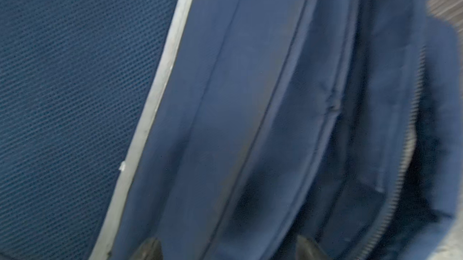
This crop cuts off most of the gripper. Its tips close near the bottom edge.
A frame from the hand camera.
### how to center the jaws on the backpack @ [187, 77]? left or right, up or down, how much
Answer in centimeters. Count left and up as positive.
[1.6, 5.4]

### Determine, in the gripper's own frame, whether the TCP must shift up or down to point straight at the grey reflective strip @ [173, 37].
up

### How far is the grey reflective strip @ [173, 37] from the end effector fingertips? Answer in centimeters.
8.9

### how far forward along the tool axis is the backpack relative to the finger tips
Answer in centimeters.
4.2

